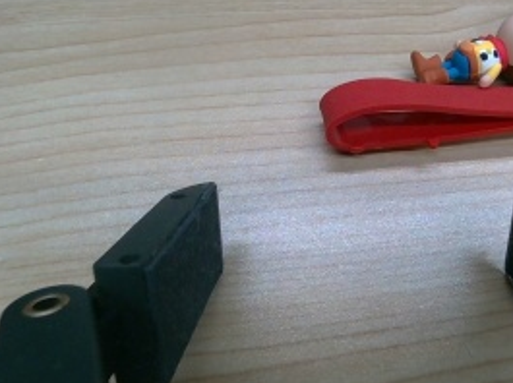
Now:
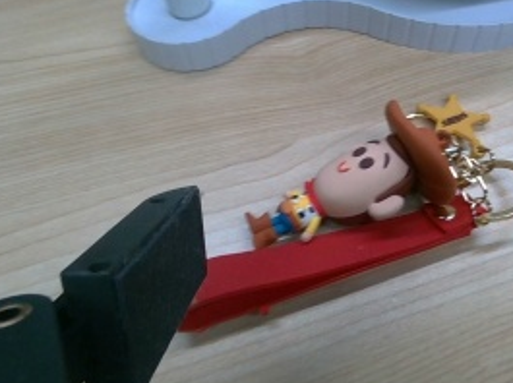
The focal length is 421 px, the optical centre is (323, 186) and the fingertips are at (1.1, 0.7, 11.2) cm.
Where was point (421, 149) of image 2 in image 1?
out of view
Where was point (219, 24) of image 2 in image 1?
out of view
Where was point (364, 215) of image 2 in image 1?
out of view
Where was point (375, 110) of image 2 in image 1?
out of view
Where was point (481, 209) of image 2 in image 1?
out of view
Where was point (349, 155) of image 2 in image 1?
out of view
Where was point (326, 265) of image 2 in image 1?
[511, 108]
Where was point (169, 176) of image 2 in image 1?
[322, 14]
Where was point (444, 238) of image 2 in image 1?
out of view
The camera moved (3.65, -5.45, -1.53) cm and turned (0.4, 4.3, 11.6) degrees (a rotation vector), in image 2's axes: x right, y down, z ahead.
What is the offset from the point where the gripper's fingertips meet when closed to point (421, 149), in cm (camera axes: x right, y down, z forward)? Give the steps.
Match in image 1: out of view, so can't triangulate
Estimated depth ≈ 12.9 cm
Right of the camera = (x - centre x) * depth / focal length = (421 - 323) * 12.9 / 421 = 3.0 cm
Down from the camera = (y - centre y) * depth / focal length = (149 - 186) * 12.9 / 421 = -1.1 cm
Offset = (right, down, depth) - fingertips = (3.0, -1.1, 12.9) - (1.1, 0.7, 11.2) = (1.9, -1.8, 1.7) cm
Is that point where the fingertips would close? no
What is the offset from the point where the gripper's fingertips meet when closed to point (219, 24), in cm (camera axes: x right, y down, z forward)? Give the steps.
Match in image 1: out of view, so can't triangulate
Estimated depth ≈ 18.8 cm
Right of the camera = (x - centre x) * depth / focal length = (219 - 323) * 18.8 / 421 = -4.6 cm
Down from the camera = (y - centre y) * depth / focal length = (24 - 186) * 18.8 / 421 = -7.2 cm
Offset = (right, down, depth) - fingertips = (-4.6, -7.2, 18.8) - (1.1, 0.7, 11.2) = (-5.7, -7.9, 7.6) cm
Is that point where the fingertips would close? no
